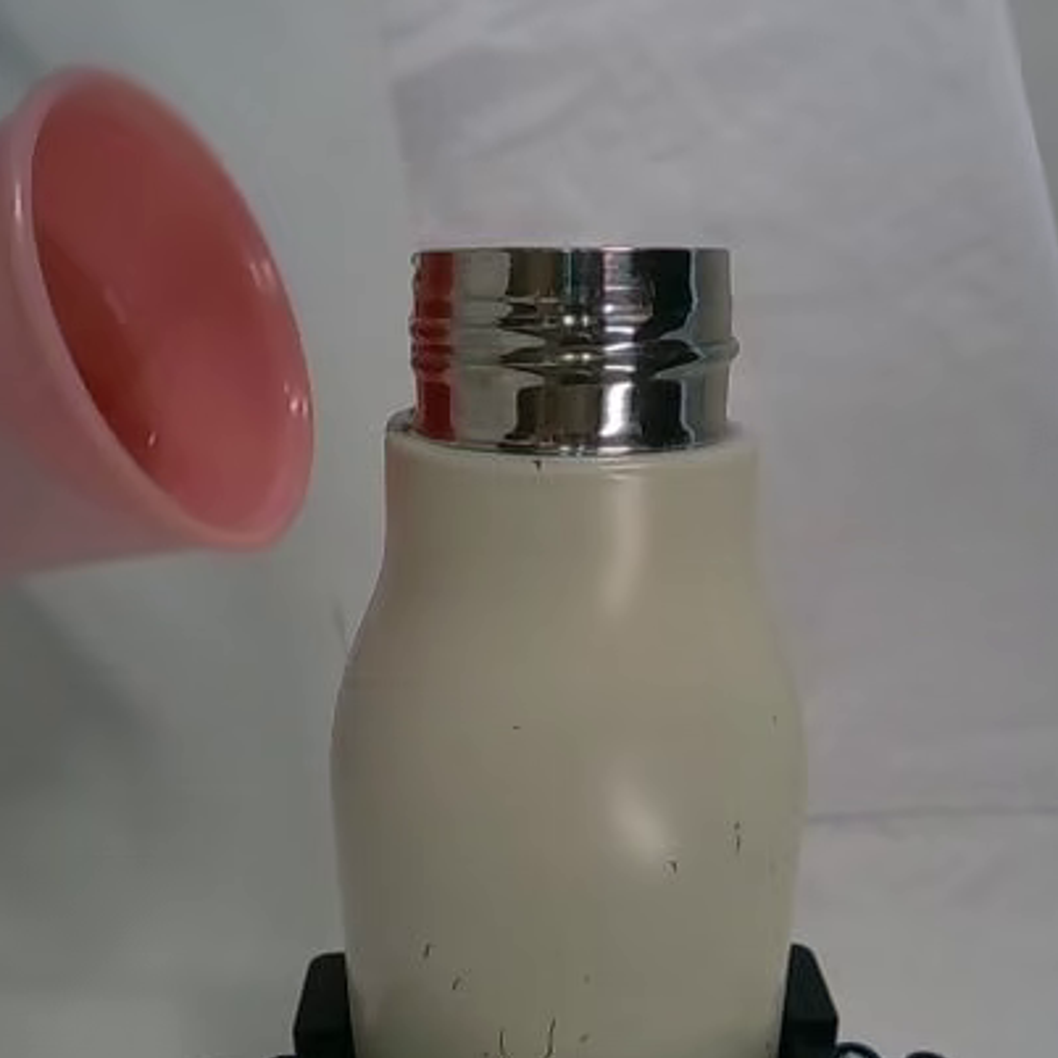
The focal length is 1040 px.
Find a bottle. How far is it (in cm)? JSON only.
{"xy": [569, 761], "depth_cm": 12.5}
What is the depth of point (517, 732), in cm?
12.5
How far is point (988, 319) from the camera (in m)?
0.500
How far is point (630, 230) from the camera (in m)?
0.551
